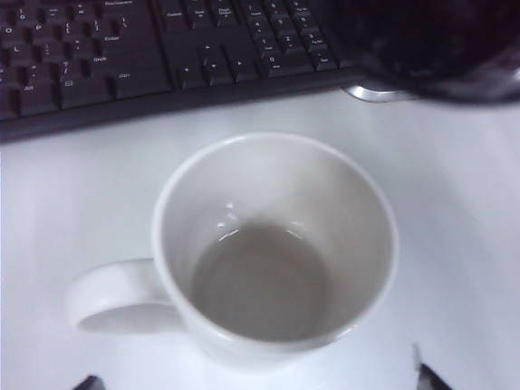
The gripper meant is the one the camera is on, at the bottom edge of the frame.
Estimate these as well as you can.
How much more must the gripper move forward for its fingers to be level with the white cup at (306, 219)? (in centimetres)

10.6

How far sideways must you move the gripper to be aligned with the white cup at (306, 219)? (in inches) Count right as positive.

0.5

